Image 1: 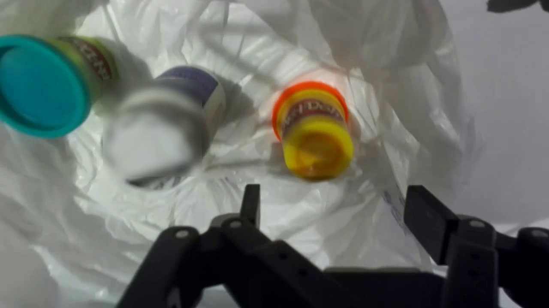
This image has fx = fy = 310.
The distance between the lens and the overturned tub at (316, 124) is 16.4cm.
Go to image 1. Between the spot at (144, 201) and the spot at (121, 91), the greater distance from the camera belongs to the spot at (144, 201).
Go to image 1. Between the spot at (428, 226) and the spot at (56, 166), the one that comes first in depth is the spot at (428, 226).
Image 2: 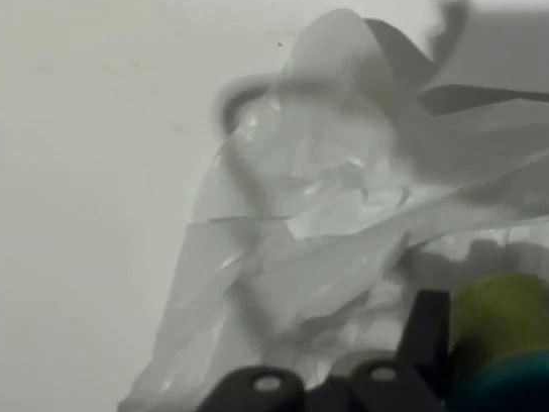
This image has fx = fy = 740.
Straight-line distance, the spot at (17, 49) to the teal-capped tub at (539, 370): 19.1cm.
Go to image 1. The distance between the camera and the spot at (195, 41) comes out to 18.9cm.
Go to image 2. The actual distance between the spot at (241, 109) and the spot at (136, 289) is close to 7.7cm.
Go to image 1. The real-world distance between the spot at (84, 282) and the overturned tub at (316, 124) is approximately 18.1cm.
